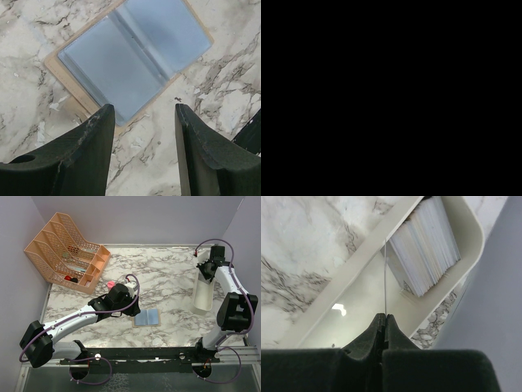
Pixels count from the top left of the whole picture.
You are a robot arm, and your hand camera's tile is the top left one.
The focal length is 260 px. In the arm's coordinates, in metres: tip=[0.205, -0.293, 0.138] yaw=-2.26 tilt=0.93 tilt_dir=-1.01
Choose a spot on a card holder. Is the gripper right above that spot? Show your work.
Card holder: pixel (133, 50)
Where the gripper would land: (105, 95)
Gap right in the picture ≈ 0.028 m
Gap up in the picture ≈ 0.045 m
Picture right, in the arm's axes = (cos(yaw), sin(yaw)) = (cos(-2.26), sin(-2.26)) = (-0.636, -0.772)
Picture up, in the arm's axes = (-sin(yaw), cos(yaw)) = (0.772, -0.636)
Move = gap right × picture right + gap up × picture up = 0.028 × (-0.636, -0.772) + 0.045 × (0.772, -0.636) = (0.017, -0.050) m
Target = tip + move = (0.205, -0.293) + (0.017, -0.050) = (0.222, -0.343) m
Length of the move = √(0.017² + (-0.050)²) = 0.053 m
Lined up (within 0.02 m)? 0.053 ≥ 0.02, so no
